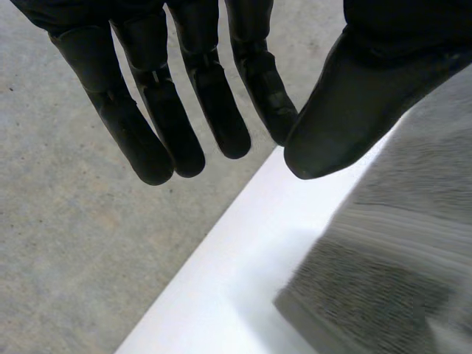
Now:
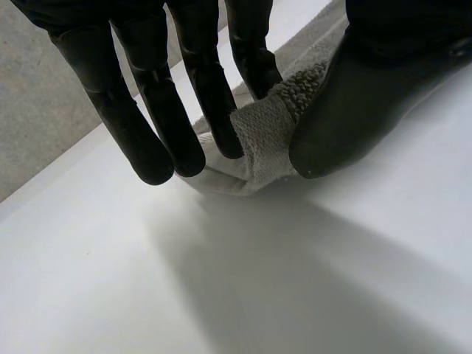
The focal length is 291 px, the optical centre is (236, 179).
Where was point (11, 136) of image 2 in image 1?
[109, 280]
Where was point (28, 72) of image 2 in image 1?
[121, 203]
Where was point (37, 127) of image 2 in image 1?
[135, 262]
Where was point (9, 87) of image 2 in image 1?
[104, 224]
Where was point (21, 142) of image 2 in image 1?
[119, 285]
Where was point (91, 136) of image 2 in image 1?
[195, 262]
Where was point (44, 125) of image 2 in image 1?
[142, 258]
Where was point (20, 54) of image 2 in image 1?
[112, 186]
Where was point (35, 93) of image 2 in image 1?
[130, 223]
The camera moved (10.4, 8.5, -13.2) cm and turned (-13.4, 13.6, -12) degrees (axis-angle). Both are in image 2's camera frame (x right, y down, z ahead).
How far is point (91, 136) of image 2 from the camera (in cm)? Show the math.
In image 1: (195, 262)
Lens distortion: small
Corrected for the turn = (195, 262) rotated by (13.4, -13.6, 12) degrees = (114, 177)
Parallax in y = 177 − 136 = 41 px
Pixels from centre = 177 − 179 = -2 px
Depth = (focal length × move down − pixels from centre × move ahead) ÷ parallax = (291 × 8.5 − (-2) × (-13.2)) ÷ 41 = (2473.5 − 26.4) ÷ 41 = 2447.1 ÷ 41 = 59.7 cm
